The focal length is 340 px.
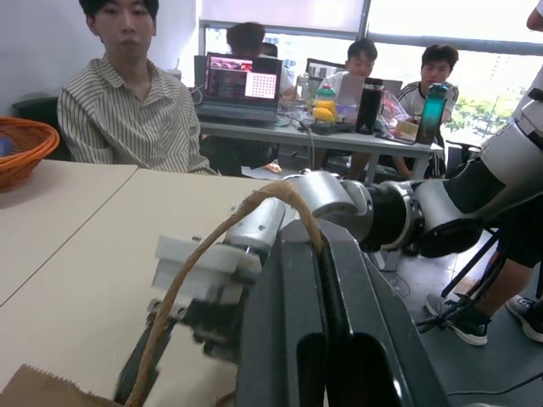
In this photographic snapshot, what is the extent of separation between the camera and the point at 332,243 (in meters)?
0.076

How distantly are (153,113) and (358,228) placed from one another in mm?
791

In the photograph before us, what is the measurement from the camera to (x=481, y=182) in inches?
11.93

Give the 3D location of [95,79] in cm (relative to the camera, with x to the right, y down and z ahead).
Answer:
(-44.4, -32.9, 86.4)

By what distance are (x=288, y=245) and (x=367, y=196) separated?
25.8 cm

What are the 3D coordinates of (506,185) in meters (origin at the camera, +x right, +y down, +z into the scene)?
(0.208, -0.018, 0.288)

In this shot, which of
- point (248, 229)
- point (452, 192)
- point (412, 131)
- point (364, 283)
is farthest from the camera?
point (412, 131)

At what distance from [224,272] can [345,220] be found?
147 mm

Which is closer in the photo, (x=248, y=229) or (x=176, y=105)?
(x=248, y=229)

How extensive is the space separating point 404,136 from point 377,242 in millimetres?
1101

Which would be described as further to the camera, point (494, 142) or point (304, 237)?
point (494, 142)

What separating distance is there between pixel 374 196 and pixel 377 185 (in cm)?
2.7

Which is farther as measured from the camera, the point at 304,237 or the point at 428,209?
the point at 428,209

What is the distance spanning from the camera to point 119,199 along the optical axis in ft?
1.911

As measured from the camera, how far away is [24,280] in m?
0.379

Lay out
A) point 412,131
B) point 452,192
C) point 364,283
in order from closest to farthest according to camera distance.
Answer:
1. point 364,283
2. point 452,192
3. point 412,131

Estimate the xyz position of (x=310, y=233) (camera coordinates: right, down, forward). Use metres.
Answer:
(0.010, 0.007, 0.080)

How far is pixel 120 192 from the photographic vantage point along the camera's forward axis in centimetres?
61.7

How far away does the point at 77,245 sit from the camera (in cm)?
45.2

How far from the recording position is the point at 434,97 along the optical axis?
1.165 m

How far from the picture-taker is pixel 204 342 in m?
0.216

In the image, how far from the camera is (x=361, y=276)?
0.067 m

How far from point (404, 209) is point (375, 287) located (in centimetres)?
28.5
